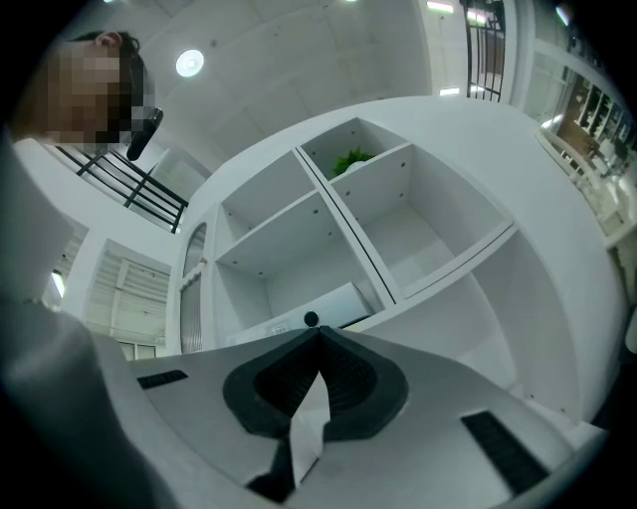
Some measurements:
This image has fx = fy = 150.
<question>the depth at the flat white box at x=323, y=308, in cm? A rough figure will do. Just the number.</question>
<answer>24</answer>
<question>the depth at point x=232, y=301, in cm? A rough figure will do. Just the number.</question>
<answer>41</answer>
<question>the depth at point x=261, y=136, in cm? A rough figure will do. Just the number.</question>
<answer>264</answer>
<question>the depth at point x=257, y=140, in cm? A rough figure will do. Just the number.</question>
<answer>268</answer>
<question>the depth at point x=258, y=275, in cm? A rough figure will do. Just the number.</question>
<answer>58</answer>
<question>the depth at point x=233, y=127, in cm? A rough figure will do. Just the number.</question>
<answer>226</answer>
